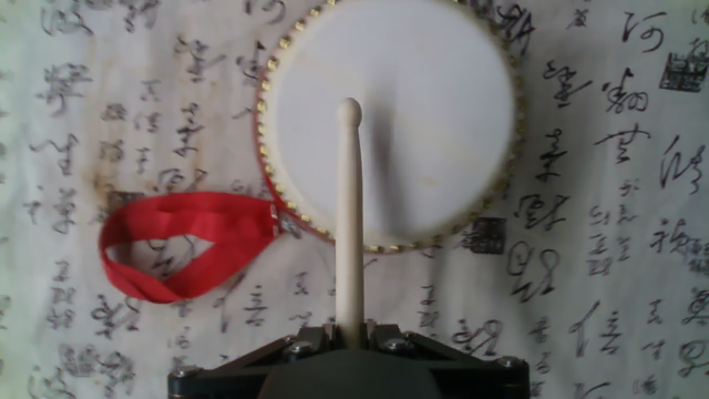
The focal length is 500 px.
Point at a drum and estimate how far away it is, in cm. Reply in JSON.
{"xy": [402, 54], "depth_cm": 29.2}
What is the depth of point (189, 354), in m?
0.421
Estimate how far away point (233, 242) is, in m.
0.402
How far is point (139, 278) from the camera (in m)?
0.392
